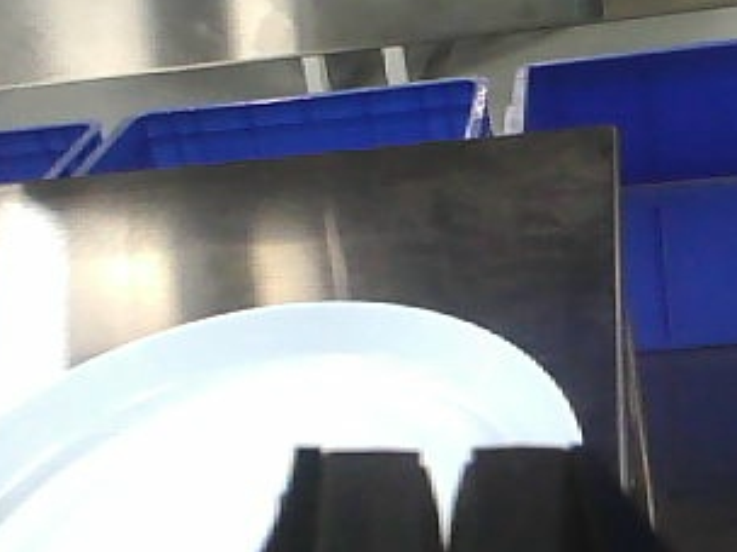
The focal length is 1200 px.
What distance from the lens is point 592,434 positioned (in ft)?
1.120

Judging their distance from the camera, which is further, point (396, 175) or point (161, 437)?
point (396, 175)

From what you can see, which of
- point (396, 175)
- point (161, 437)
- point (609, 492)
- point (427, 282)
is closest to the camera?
point (609, 492)

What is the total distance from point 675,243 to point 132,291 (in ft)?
2.222

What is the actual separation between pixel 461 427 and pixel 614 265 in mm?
107

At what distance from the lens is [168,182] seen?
55.8 centimetres

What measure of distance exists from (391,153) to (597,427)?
229 mm

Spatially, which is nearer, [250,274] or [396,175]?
[250,274]

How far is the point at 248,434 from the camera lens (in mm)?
368

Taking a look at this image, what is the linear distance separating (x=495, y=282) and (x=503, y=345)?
3.22 inches

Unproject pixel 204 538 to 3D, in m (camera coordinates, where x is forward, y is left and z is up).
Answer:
(0.331, 0.043, -0.070)

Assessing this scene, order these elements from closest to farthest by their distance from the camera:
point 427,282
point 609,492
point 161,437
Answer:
point 609,492 → point 161,437 → point 427,282

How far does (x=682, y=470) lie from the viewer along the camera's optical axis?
96.2 cm

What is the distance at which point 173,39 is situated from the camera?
0.548 m

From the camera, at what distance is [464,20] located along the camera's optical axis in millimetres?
524

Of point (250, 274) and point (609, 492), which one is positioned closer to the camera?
point (609, 492)

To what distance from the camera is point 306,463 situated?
0.112 m

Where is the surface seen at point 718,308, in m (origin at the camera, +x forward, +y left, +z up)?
(1.077, -0.315, -0.029)

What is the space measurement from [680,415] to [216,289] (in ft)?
2.170

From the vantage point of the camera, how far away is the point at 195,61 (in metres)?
0.552

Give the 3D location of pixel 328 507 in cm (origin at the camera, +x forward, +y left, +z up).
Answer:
(10.4, 0.3, -2.0)

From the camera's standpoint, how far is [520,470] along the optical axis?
0.108 metres

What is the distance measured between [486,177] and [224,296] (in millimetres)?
124
